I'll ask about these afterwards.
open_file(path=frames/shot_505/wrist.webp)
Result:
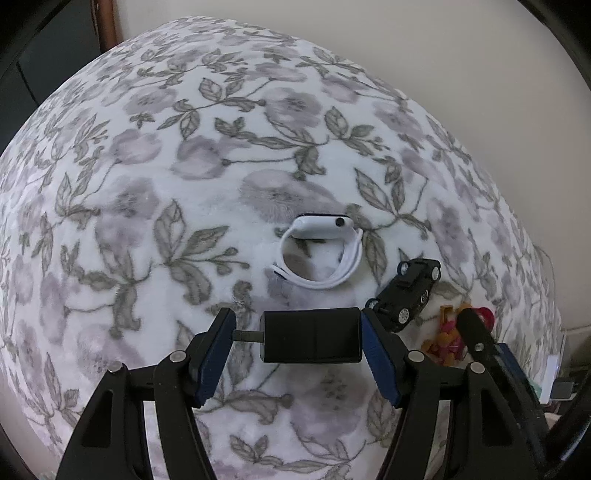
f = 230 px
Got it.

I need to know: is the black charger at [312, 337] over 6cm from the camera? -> Yes
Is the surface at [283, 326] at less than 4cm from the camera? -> No
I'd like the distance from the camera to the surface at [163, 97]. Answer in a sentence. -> From where the picture was taken, the surface at [163, 97] is about 17.7cm away.
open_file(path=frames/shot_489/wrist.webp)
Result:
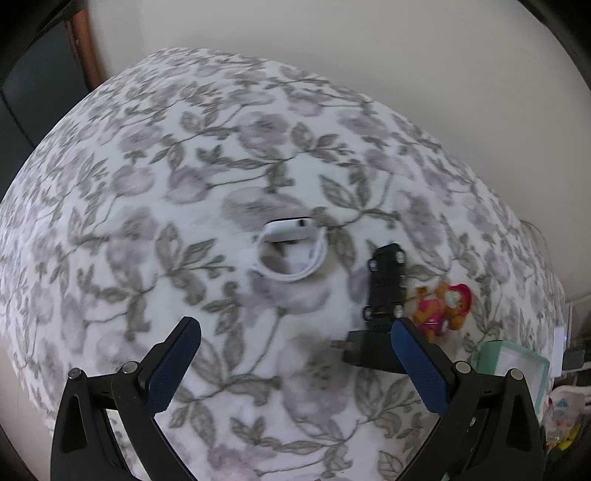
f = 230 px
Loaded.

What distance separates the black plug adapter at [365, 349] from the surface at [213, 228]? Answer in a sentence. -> The straight-line distance between the black plug adapter at [365, 349] and the surface at [213, 228] is 15.4cm.
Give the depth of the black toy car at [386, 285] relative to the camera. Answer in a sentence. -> Judging by eye, the black toy car at [386, 285] is 16.8cm from the camera.
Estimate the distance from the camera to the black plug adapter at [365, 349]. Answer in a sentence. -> From the viewpoint of this photo, the black plug adapter at [365, 349] is 13.6cm away.
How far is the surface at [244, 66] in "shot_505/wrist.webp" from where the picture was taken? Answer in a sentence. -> The camera sees the surface at [244, 66] in "shot_505/wrist.webp" at a depth of 21.1cm.
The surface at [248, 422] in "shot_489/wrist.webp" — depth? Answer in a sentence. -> The camera's distance to the surface at [248, 422] in "shot_489/wrist.webp" comes out to 13.9cm.
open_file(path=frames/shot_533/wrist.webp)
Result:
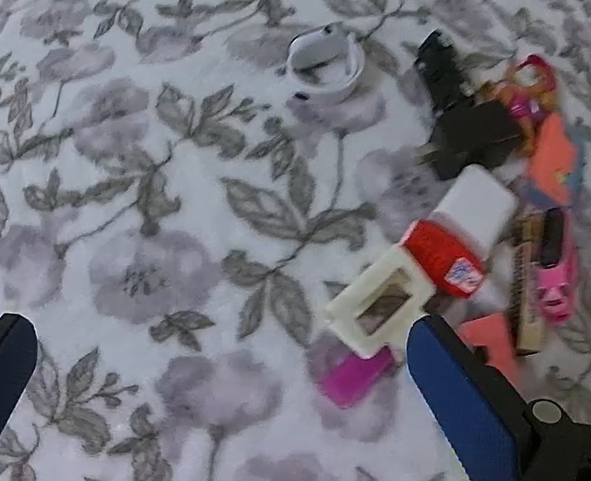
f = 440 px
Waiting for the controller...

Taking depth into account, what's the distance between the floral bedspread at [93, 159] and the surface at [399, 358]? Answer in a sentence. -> The vector from the floral bedspread at [93, 159] to the surface at [399, 358] has a length of 22.5cm.
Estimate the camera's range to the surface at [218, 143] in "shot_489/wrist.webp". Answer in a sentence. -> From the lens, the surface at [218, 143] in "shot_489/wrist.webp" is about 22.2cm away.
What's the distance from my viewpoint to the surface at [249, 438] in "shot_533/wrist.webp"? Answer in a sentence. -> From the lens, the surface at [249, 438] in "shot_533/wrist.webp" is about 21.4cm away.
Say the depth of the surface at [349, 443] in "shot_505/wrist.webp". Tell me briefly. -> The surface at [349, 443] in "shot_505/wrist.webp" sits 12.5cm from the camera.
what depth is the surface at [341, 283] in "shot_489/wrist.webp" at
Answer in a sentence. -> The estimated depth of the surface at [341, 283] in "shot_489/wrist.webp" from the camera is 18.6cm.
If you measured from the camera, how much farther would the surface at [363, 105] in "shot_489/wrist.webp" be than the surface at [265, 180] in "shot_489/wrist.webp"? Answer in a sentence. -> The distance from the camera to the surface at [363, 105] in "shot_489/wrist.webp" exceeds that to the surface at [265, 180] in "shot_489/wrist.webp" by 6.9cm.
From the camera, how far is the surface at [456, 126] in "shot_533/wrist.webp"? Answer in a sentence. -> The surface at [456, 126] in "shot_533/wrist.webp" has a depth from the camera of 24.1cm.
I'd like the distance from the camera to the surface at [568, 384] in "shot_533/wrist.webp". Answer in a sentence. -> The distance between the lens and the surface at [568, 384] in "shot_533/wrist.webp" is 22.7cm.
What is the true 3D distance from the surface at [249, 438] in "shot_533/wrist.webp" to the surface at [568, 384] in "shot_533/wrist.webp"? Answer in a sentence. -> Taking depth into account, the surface at [249, 438] in "shot_533/wrist.webp" and the surface at [568, 384] in "shot_533/wrist.webp" are 19.5cm apart.
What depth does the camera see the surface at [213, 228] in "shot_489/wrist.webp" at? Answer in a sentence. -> Judging by eye, the surface at [213, 228] in "shot_489/wrist.webp" is 18.8cm from the camera.
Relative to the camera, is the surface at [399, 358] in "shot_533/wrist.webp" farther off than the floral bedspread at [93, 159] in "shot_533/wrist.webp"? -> No
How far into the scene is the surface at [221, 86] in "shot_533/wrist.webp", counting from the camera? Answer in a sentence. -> The distance between the lens and the surface at [221, 86] in "shot_533/wrist.webp" is 28.7cm.
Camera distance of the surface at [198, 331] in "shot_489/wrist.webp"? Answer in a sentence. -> The z-distance from the camera to the surface at [198, 331] in "shot_489/wrist.webp" is 10.6cm.
